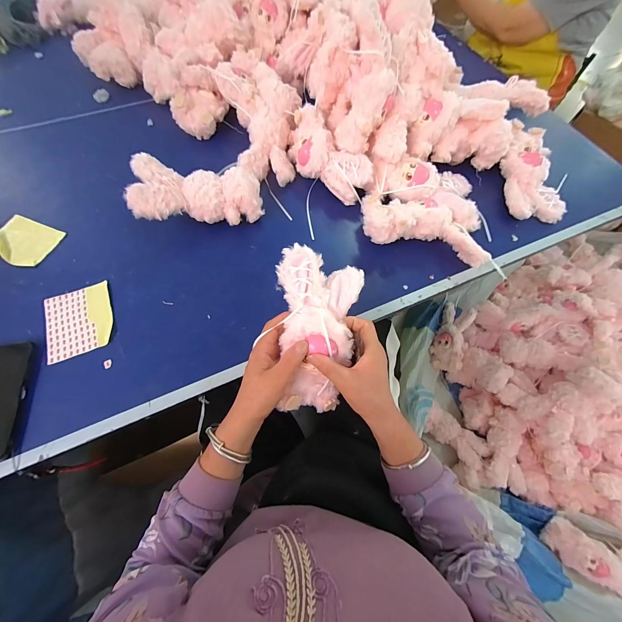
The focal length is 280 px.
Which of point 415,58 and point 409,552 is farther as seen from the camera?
point 415,58

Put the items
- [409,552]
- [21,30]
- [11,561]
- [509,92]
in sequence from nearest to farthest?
1. [409,552]
2. [11,561]
3. [509,92]
4. [21,30]

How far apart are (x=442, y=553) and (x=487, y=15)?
128.9cm

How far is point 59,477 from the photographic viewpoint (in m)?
0.51

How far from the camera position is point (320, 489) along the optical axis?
36.8cm

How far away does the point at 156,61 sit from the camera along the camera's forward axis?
65.3cm

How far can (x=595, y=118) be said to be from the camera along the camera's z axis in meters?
1.08

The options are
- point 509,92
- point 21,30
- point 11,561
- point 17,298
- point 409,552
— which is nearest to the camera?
point 409,552

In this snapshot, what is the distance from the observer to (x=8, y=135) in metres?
0.61

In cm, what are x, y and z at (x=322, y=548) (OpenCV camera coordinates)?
(1.1, 23.3, 27.1)

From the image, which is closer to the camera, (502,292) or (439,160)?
(439,160)

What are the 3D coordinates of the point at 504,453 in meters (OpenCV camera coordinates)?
(0.549, 0.404, 0.780)

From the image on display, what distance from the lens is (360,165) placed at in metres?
0.51

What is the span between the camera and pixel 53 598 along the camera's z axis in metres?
0.41

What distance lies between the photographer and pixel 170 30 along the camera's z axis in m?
0.65

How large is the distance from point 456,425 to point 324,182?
2.570 feet

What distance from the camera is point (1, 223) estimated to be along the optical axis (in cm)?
52.7

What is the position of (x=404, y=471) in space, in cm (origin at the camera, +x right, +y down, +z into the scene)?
(12.2, 21.0, 36.0)

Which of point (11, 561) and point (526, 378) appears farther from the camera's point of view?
point (526, 378)

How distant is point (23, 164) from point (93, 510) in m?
0.72

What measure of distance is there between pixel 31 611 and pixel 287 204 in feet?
2.43

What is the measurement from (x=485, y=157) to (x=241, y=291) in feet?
1.83

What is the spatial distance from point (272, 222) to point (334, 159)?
0.17 meters
